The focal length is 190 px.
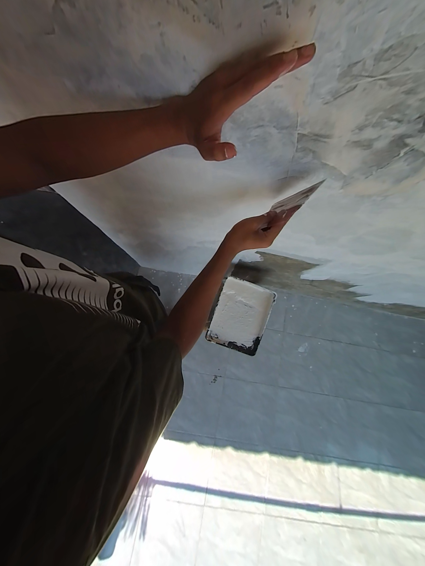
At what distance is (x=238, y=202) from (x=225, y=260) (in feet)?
0.67

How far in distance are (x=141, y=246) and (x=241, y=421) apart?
1329 mm

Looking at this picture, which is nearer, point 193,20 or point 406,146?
point 193,20

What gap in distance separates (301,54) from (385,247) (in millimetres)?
599

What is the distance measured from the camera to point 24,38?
0.791ft

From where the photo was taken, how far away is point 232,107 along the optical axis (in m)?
0.22

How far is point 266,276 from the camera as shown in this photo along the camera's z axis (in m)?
1.14

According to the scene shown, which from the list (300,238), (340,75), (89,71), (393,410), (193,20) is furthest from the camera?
(393,410)

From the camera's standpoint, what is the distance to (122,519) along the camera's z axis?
1130 millimetres

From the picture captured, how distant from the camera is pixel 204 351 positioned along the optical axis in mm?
1334

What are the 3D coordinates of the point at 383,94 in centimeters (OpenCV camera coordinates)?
(21.3, -23.4, 23.2)

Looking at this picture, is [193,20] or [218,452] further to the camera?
[218,452]

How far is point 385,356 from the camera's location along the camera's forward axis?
4.559 feet

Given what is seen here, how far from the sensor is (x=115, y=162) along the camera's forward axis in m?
0.30

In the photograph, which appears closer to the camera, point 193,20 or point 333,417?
point 193,20

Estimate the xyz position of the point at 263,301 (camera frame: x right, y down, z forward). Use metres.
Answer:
(0.268, 0.096, 0.985)

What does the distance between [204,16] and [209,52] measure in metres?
0.03

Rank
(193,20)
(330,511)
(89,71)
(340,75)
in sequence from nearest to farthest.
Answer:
(193,20)
(340,75)
(89,71)
(330,511)

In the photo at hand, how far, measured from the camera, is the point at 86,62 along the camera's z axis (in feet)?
0.84

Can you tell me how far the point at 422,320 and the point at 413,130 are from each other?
1824 millimetres

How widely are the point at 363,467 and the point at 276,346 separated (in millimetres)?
900

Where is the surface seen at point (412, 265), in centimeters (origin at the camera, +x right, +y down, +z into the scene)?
(69.0, -6.2, 64.4)

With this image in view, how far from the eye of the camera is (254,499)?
44.97 inches
